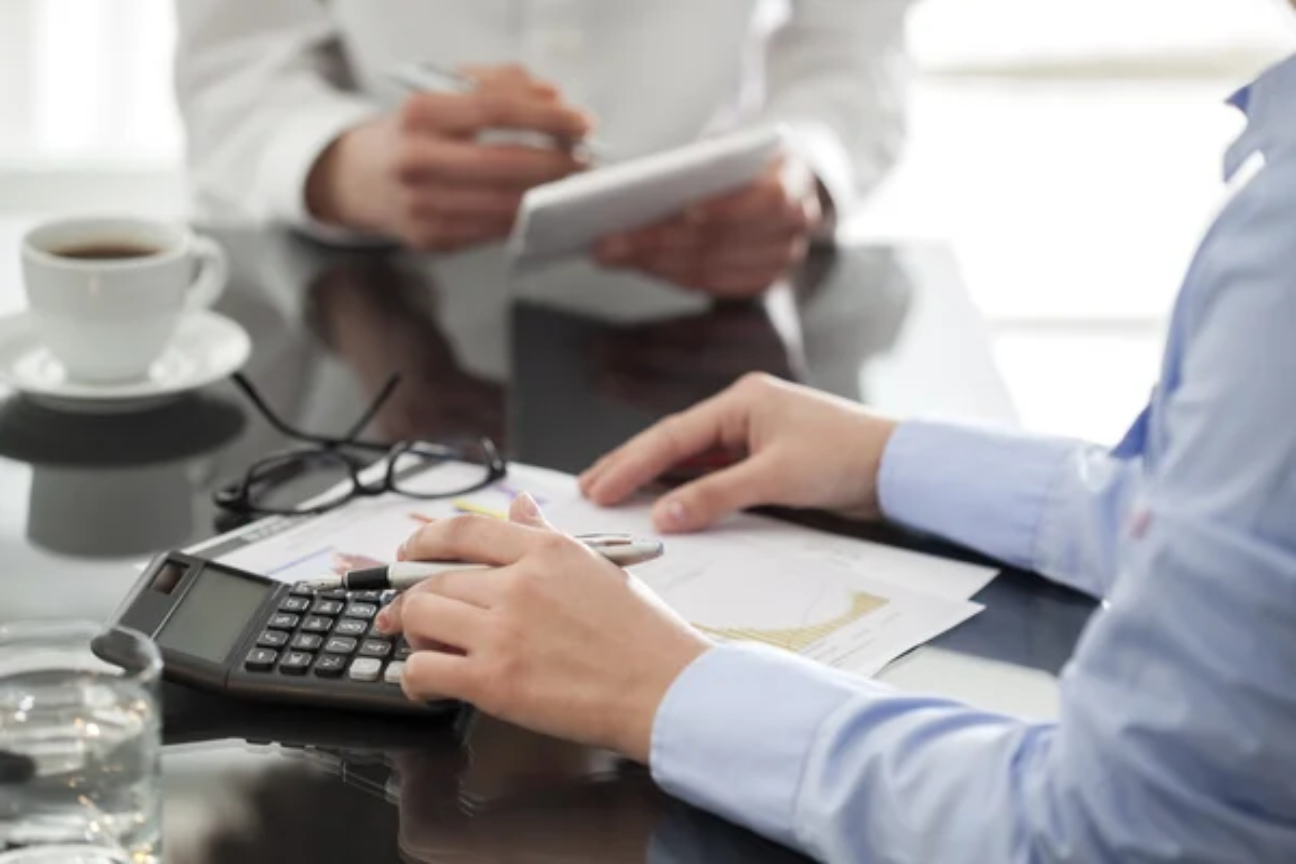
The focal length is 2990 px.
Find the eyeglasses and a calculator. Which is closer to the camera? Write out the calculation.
Eyeglasses: at (355, 467), depth ≈ 139.1 cm
Calculator: at (266, 636), depth ≈ 117.8 cm
Comparison: 117.8 < 139.1
Closer: calculator
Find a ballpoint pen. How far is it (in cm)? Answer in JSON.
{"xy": [433, 569], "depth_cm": 119.1}
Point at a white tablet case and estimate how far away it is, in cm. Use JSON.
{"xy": [636, 193], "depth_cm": 163.2}
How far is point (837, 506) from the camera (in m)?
1.362
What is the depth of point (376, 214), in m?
1.745
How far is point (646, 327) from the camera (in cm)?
164.4
